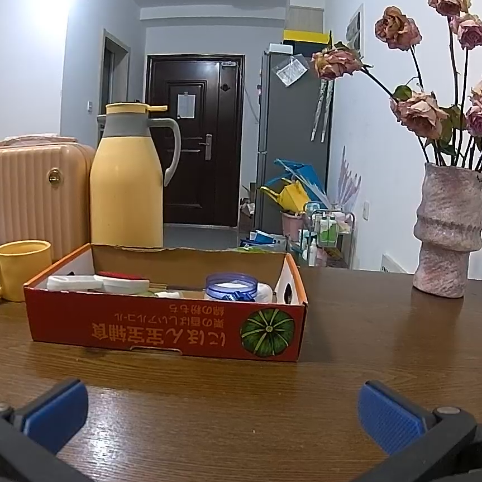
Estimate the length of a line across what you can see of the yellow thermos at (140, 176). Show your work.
Actual size ≈ 15.1 cm
Edge pixels: (90, 169), (170, 181)
Apparent size = √((170 − 90)² + (181 − 169)²) = 81 px
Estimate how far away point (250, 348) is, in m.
0.46
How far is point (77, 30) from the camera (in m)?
2.67
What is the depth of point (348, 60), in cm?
53.6
